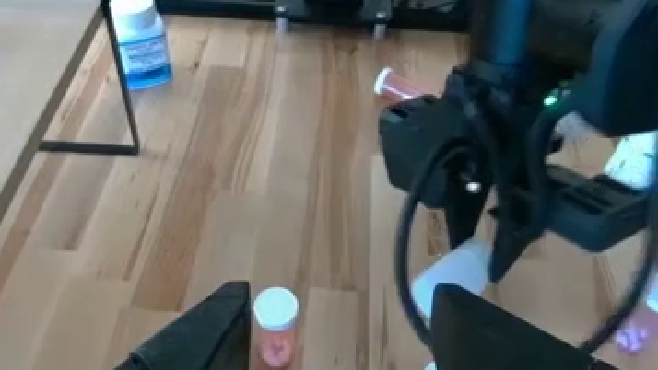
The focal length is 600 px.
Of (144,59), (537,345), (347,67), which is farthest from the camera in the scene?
(347,67)

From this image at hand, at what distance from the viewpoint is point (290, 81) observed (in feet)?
1.949

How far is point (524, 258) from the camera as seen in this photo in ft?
1.510

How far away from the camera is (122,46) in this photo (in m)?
0.543

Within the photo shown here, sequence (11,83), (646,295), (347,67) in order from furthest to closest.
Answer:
(347,67) → (646,295) → (11,83)

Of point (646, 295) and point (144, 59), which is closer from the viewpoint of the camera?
point (646, 295)

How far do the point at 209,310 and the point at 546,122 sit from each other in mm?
238

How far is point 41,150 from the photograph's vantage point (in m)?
0.510

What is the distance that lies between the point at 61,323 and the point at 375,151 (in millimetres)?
289

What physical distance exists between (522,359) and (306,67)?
557 millimetres

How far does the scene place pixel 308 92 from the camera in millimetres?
584

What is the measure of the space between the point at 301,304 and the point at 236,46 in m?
0.319

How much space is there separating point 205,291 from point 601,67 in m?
0.291

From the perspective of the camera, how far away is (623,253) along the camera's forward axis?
1.543 feet

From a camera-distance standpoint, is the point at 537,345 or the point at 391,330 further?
the point at 391,330

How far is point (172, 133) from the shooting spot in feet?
1.755

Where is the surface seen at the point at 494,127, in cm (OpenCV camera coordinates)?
(8.3, -2.8, 30.6)

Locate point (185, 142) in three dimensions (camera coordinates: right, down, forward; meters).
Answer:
(-0.128, -0.038, 0.528)

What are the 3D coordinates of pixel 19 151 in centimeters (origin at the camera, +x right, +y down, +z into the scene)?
(-16.2, -1.7, 30.3)

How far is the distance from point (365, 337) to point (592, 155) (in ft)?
0.922

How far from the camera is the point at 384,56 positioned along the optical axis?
63.1 centimetres

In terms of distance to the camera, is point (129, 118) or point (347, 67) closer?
point (129, 118)

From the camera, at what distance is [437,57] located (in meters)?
0.633
